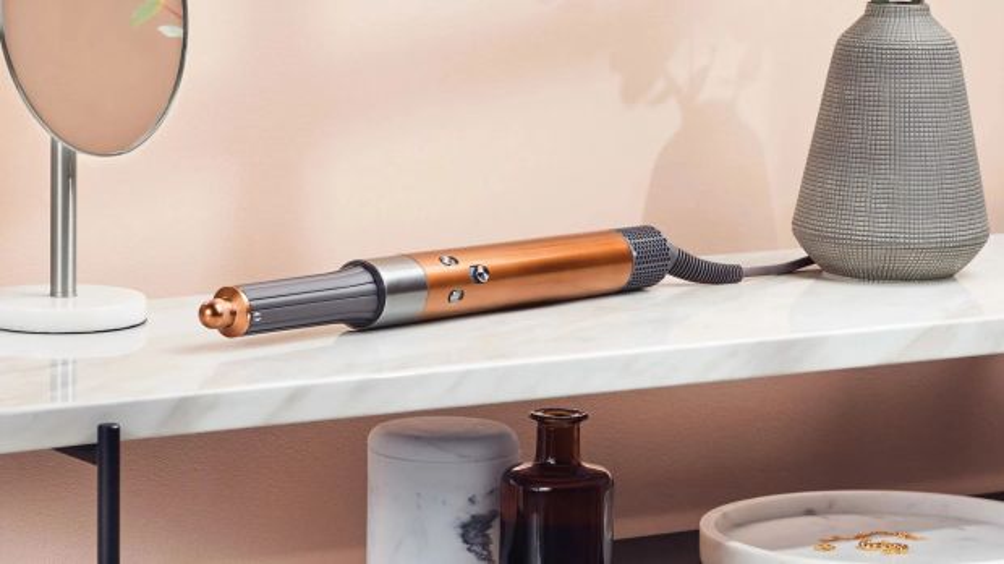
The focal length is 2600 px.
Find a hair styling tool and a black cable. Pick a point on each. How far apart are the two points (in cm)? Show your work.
Hair styling tool: at (467, 284), depth ~ 253.9 cm
Black cable: at (723, 269), depth ~ 277.8 cm
Gap in the image plane ~ 27.1 cm
Depth gap = 277.8 - 253.9 = 23.9 cm
Total distance = sqrt(gap in the image plane**2 + depth gap**2) = sqrt(27.1**2 + 23.9**2) = 36.1 cm
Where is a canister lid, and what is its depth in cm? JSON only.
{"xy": [444, 440], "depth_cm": 255.5}
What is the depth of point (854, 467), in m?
3.230
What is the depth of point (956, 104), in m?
2.769
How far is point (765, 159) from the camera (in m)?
3.092
